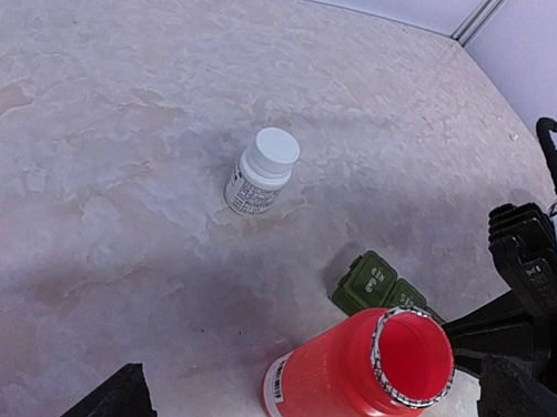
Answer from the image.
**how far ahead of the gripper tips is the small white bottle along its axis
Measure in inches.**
6.0 inches.

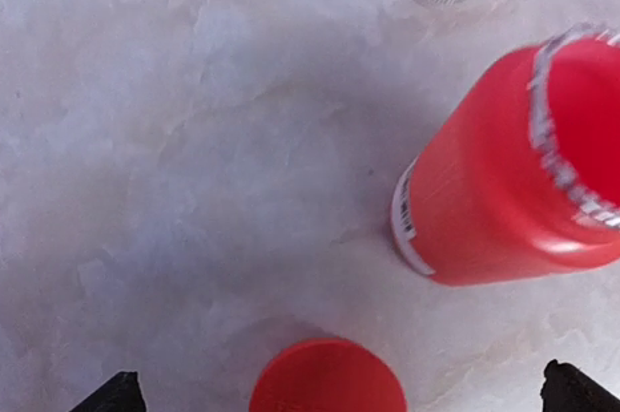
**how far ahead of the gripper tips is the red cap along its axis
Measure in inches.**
1.0 inches.

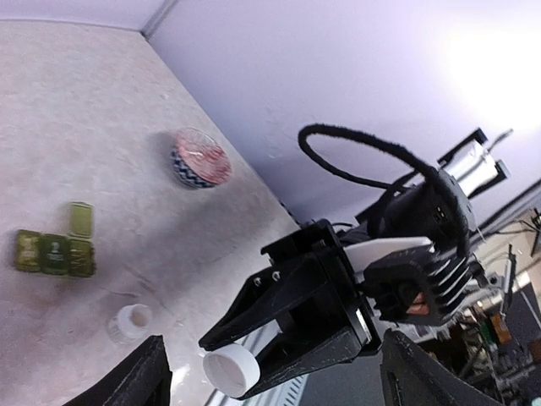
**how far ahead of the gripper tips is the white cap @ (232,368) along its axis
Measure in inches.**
0.8 inches.

